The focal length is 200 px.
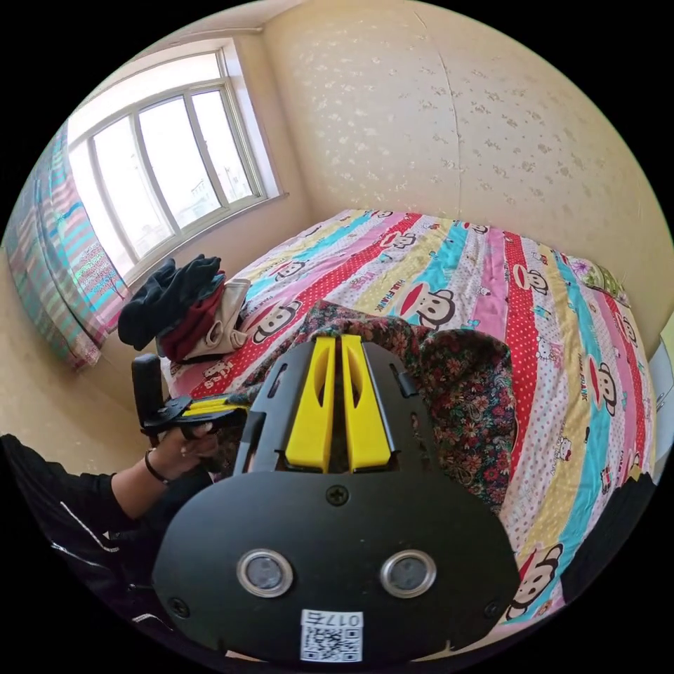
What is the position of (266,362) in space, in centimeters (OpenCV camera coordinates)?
(-18.6, 4.8, 51.1)

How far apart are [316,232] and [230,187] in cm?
99.4

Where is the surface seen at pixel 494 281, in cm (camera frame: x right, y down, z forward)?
(63.7, -25.4, 61.3)

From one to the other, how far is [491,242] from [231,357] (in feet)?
4.461

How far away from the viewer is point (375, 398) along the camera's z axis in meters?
0.081

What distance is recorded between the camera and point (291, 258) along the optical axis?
0.991 metres

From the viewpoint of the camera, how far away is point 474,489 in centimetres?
23.8

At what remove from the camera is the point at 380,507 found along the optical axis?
0.135ft

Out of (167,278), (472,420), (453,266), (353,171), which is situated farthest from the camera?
(353,171)

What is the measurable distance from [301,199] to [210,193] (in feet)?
2.732

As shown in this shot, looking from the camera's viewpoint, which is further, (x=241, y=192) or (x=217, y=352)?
(x=241, y=192)

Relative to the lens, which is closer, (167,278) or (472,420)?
(472,420)

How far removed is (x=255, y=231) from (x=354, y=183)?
90.2 centimetres

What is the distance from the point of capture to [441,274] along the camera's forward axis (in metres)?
0.666

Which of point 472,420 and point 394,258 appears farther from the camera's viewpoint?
point 394,258

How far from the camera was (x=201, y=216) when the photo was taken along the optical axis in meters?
1.173

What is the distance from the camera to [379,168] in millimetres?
1078

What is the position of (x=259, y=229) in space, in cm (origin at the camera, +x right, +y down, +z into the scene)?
(-63.9, -96.1, 142.1)

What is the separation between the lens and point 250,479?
4.6cm

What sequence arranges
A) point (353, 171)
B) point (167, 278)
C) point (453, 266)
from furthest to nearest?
point (353, 171)
point (453, 266)
point (167, 278)

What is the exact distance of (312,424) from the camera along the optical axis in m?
0.070

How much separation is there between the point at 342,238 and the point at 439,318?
0.818 meters

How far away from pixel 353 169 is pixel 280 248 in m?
0.917
